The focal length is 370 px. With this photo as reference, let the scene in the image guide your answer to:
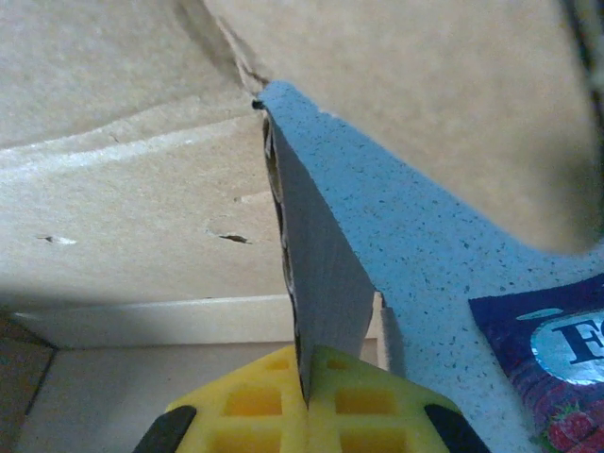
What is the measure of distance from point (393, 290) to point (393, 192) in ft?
0.271

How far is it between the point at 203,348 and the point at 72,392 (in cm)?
10.6

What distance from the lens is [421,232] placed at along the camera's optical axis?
0.264m

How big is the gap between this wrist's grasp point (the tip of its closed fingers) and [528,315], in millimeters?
165

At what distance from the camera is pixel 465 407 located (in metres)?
0.199

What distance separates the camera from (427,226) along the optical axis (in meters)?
0.265

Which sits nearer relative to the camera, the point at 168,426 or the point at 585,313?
the point at 168,426

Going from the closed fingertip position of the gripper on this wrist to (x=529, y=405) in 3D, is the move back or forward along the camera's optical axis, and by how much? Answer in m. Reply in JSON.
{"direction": "forward", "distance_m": 0.084}

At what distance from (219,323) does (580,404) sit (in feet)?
0.641

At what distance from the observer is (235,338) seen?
0.839 feet

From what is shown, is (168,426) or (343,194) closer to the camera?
(168,426)

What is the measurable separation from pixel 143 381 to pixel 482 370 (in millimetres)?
224

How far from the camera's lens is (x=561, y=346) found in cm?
18.0

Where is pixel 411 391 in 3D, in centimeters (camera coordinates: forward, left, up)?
(6.8, -2.0, -3.0)

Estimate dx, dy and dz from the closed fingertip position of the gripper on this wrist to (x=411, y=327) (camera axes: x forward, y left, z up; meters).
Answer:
(0.138, -0.066, -0.026)

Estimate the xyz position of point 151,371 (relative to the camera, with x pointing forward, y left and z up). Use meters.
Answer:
(0.266, 0.110, -0.102)

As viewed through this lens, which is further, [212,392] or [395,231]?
[395,231]

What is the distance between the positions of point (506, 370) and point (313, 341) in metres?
0.158

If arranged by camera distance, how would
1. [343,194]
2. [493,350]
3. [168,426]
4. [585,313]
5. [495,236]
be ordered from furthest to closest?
1. [343,194]
2. [495,236]
3. [493,350]
4. [585,313]
5. [168,426]

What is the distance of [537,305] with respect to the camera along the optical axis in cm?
20.7

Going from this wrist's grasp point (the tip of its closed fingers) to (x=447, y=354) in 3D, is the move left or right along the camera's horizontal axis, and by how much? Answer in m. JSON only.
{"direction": "right", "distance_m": 0.083}

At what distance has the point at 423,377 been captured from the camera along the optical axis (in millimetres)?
213

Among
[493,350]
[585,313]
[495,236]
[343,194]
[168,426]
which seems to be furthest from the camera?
[343,194]

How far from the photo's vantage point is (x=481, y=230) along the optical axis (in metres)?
0.251

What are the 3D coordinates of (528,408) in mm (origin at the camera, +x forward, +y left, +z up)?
(179, -110, -87)

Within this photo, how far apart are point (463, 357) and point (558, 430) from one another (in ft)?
0.183

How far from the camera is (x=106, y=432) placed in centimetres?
24.7
